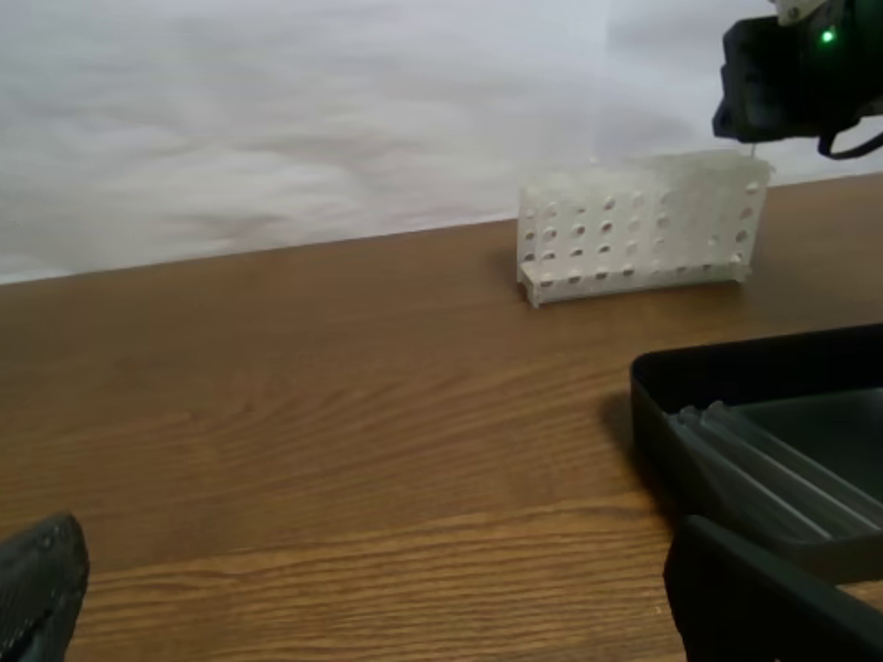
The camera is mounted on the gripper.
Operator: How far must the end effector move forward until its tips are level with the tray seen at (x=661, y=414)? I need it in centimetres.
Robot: 18.2
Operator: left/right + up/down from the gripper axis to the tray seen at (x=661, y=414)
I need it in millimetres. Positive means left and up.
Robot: -140, -95
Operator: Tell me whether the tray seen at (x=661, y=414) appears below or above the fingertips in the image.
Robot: above
